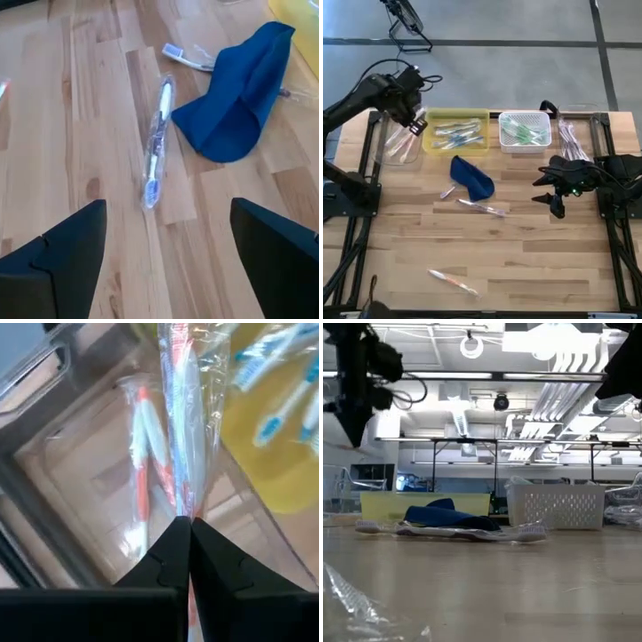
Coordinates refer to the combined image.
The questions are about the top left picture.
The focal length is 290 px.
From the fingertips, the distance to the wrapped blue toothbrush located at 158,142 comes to 0.240 meters.
